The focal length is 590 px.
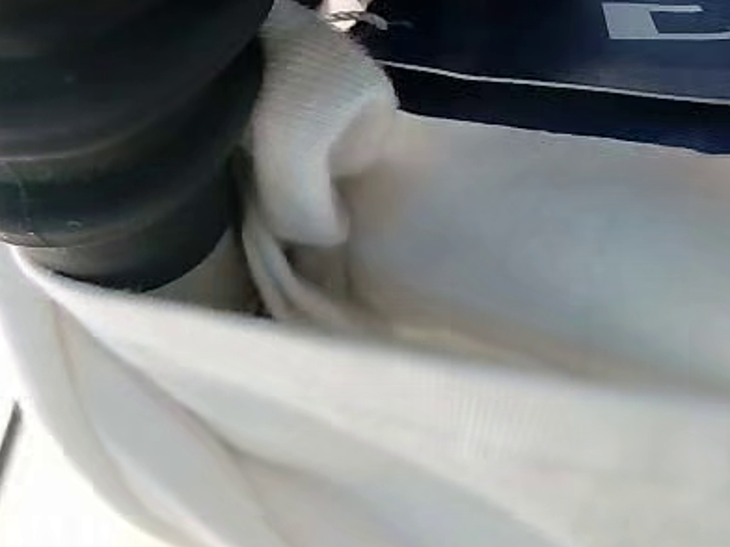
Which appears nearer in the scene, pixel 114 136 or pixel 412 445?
pixel 114 136

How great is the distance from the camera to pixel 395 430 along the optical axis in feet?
0.252

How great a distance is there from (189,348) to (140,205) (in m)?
0.020

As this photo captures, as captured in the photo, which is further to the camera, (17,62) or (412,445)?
(412,445)

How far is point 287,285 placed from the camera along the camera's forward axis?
0.249 ft

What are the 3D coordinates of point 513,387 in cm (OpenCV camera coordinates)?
(1.7, 1.3, 7.1)

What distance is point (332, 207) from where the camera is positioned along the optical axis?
0.237 ft

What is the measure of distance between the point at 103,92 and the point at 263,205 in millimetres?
26

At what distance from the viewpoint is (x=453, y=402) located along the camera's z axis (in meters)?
0.073

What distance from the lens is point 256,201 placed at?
0.233 ft

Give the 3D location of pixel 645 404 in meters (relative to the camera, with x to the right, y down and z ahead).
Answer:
(0.034, 0.016, 0.075)

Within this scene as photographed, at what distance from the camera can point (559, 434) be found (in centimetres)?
7.5

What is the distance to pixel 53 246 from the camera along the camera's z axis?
61mm

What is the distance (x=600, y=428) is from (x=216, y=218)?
2.11 inches

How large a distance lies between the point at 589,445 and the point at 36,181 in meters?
0.071

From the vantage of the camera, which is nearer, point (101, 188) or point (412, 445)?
point (101, 188)

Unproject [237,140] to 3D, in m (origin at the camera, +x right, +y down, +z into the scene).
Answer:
(-0.014, -0.015, 0.064)

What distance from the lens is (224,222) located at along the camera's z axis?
0.072m

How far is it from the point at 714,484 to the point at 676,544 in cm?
1.3

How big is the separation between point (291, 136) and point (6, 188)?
30 millimetres

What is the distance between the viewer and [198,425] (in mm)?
79
